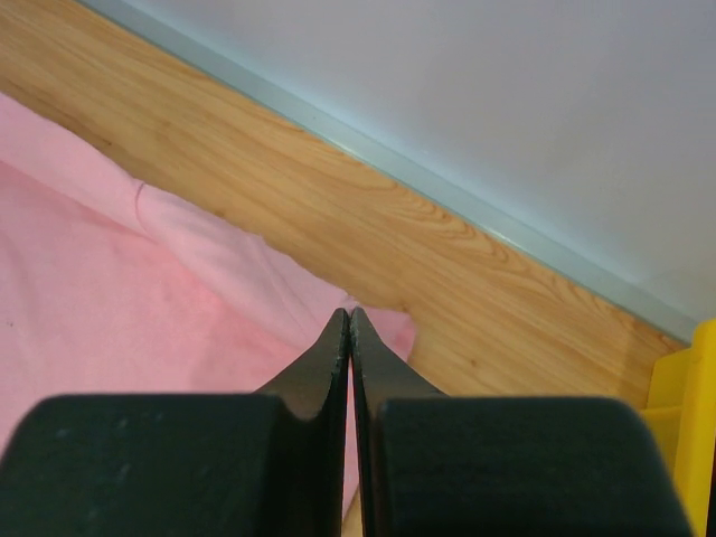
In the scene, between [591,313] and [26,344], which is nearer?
[26,344]

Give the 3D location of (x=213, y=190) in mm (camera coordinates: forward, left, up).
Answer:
(318, 103, 56)

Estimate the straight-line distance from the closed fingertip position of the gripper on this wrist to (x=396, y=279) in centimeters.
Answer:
16.3

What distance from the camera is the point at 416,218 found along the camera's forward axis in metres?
0.329

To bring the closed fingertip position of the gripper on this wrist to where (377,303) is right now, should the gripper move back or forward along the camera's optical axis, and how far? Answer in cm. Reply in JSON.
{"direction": "forward", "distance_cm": 15.0}

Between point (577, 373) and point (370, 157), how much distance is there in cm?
21.9

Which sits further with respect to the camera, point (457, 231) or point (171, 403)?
point (457, 231)

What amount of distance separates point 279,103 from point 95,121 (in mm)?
141

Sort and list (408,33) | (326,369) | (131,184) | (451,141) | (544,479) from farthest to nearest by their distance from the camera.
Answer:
(451,141) → (131,184) → (408,33) → (326,369) → (544,479)

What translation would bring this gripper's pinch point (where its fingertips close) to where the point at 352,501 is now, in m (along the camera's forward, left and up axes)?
(0.101, -0.001, -0.117)

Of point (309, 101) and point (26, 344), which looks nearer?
point (26, 344)

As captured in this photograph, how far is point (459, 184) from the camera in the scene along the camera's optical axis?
33.4 cm

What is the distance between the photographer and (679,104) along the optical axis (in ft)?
0.683

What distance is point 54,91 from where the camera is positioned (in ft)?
1.095

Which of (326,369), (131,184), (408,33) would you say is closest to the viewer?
(326,369)

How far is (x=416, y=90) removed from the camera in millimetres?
287

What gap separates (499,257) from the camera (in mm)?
325

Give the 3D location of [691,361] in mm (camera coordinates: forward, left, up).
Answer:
(251, -199, -56)

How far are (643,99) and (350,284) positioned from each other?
0.647 ft

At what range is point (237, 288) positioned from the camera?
0.915 ft

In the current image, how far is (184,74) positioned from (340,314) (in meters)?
0.304

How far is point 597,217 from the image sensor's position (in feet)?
0.958

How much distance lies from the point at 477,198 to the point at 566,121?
97mm

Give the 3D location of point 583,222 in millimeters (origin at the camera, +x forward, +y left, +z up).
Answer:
(302, -162, 31)

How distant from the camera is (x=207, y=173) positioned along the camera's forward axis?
1.057 ft

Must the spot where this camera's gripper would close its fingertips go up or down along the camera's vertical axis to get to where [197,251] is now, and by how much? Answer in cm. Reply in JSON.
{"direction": "up", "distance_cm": 3.0}

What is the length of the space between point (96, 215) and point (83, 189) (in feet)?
0.063
